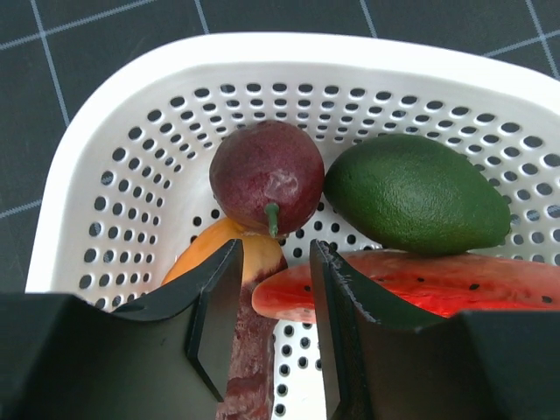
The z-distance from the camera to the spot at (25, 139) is 22.0 cm.
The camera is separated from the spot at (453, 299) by 14.1 cm.
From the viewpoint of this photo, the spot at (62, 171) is 13.1 cm away.
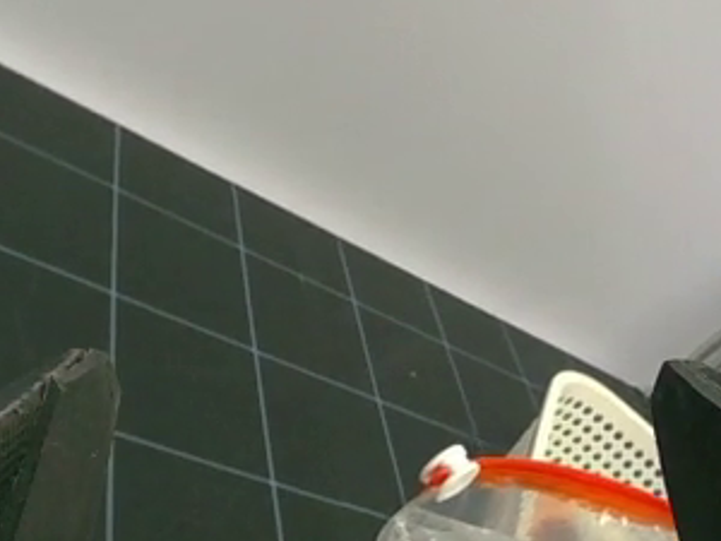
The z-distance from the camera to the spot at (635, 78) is 80.6 cm.
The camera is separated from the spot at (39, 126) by 64.6 cm.
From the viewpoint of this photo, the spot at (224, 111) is 75.1 cm away.
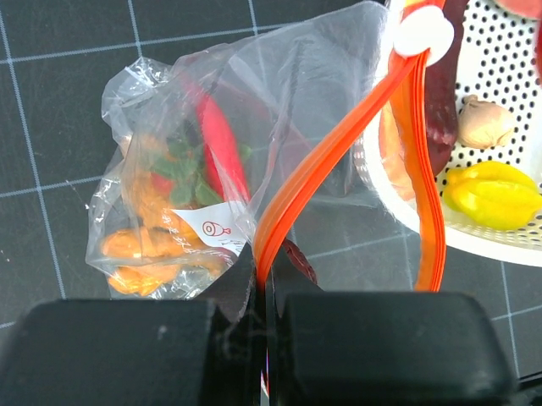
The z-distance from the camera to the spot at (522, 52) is 33.1 cm.
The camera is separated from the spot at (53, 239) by 28.1 cm.
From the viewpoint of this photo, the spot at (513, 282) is 34.5 cm away.
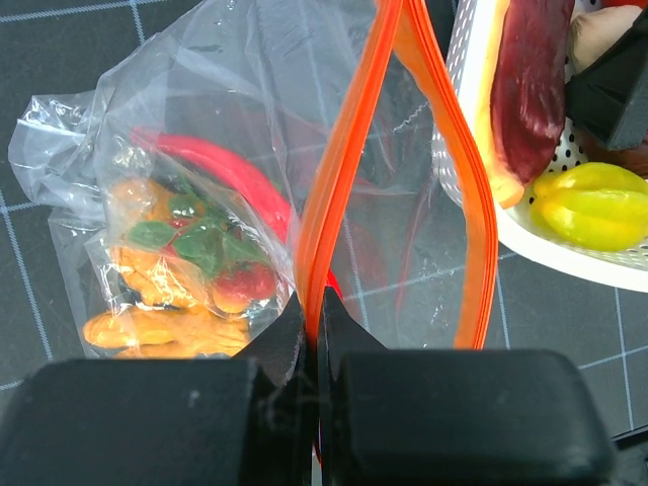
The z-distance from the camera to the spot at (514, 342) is 30.8 cm.
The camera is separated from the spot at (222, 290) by 24.8 cm.
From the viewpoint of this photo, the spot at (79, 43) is 23.8 cm away.
